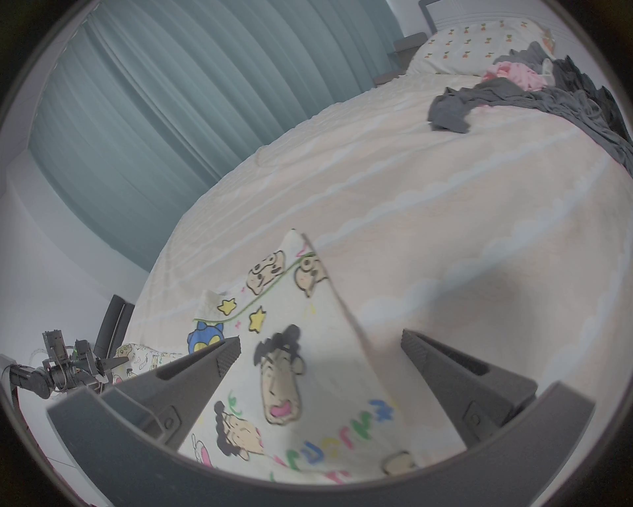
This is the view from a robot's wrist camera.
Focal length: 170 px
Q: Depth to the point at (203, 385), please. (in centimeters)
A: About 5.2 cm
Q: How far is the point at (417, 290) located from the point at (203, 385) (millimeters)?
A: About 119 mm
